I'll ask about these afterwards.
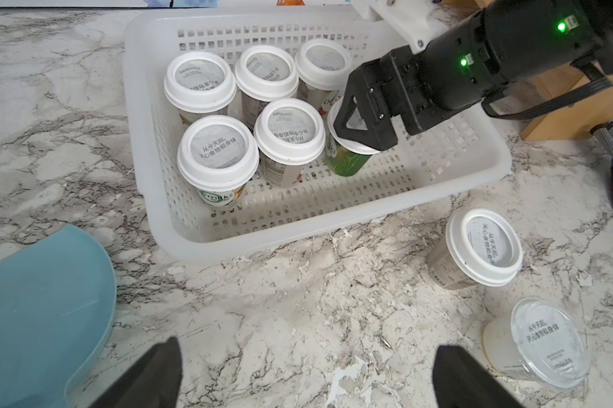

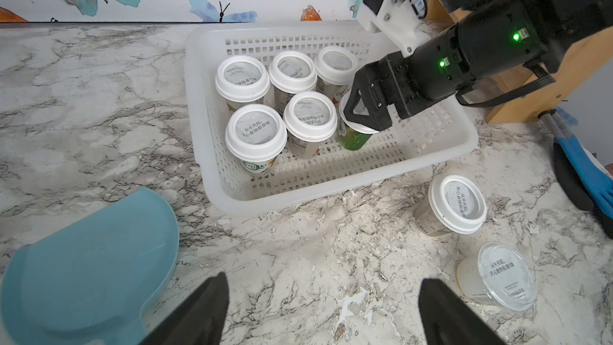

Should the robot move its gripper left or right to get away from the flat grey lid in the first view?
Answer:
left
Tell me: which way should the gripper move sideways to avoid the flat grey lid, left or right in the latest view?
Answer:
left
